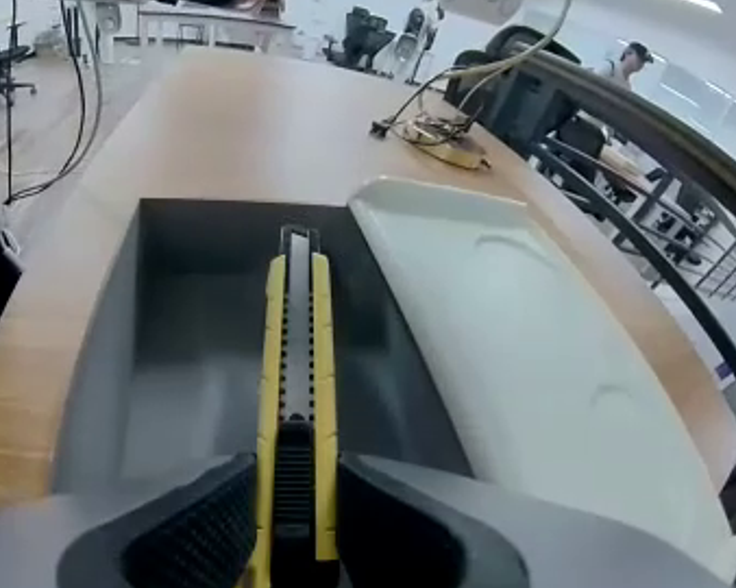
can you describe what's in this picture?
a gripper holds a yellow and black utility knife over a grey bin on a wooden table, with a pale tray beside it and a person in a dark cap in the background.
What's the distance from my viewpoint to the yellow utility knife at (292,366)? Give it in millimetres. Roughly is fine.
112 millimetres.
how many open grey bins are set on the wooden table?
just one
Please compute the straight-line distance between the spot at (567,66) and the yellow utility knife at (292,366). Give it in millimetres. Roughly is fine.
993 millimetres.
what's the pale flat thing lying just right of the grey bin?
a whitish-green tray or lid
